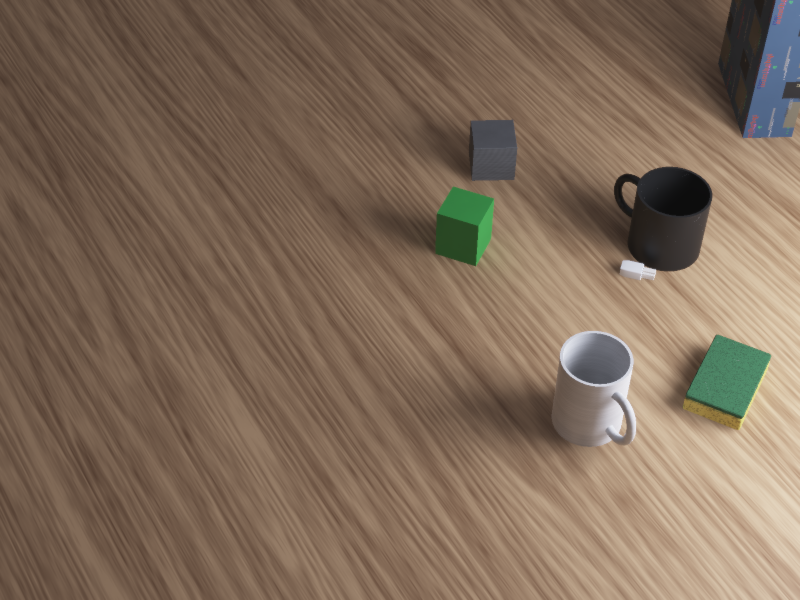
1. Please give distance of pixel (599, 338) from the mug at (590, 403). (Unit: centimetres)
8 cm
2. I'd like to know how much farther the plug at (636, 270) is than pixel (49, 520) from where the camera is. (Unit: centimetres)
23 cm
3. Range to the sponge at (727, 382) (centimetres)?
156 cm
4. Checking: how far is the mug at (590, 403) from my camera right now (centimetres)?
148 cm
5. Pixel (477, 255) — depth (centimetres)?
170 cm
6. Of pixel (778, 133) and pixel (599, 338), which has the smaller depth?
pixel (599, 338)
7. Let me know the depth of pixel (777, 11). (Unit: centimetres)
173 cm
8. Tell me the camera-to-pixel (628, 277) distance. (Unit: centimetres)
170 cm
